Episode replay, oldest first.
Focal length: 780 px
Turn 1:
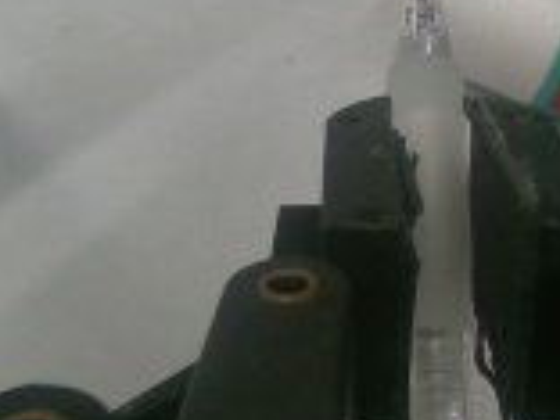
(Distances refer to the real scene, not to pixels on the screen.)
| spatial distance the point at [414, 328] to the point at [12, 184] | 0.092 m. |
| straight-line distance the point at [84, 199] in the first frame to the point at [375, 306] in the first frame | 0.088 m. |
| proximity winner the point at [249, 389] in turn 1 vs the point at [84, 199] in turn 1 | The point at [249, 389] in turn 1. |
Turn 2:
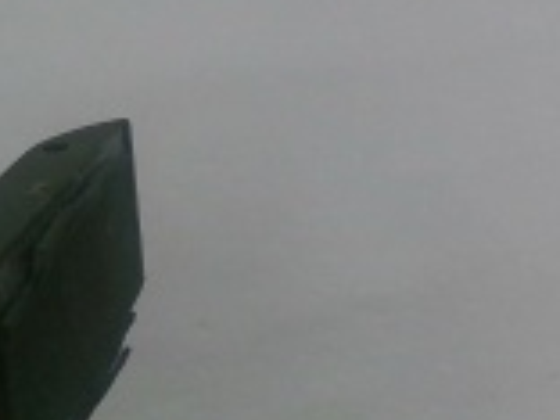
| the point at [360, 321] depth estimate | 0.165 m. |
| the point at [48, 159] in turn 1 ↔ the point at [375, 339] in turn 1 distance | 0.097 m. |
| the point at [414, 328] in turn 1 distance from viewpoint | 0.090 m. |
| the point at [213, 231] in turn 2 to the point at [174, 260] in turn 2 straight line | 0.011 m. |
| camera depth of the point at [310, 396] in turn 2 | 0.156 m. |
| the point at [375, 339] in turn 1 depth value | 0.078 m. |
